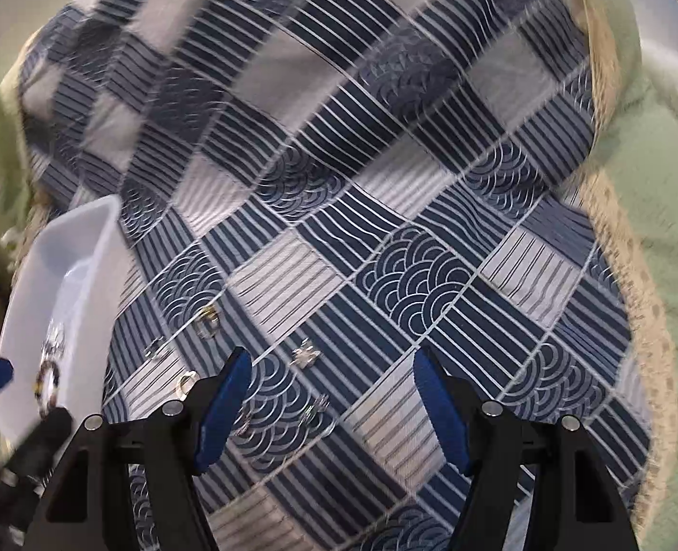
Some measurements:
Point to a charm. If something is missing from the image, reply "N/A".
[305, 354]

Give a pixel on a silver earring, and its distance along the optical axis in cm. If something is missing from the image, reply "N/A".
[315, 408], 19.2 cm

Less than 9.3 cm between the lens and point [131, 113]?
nope

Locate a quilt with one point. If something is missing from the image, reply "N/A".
[380, 194]

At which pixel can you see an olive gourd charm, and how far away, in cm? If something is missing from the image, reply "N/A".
N/A

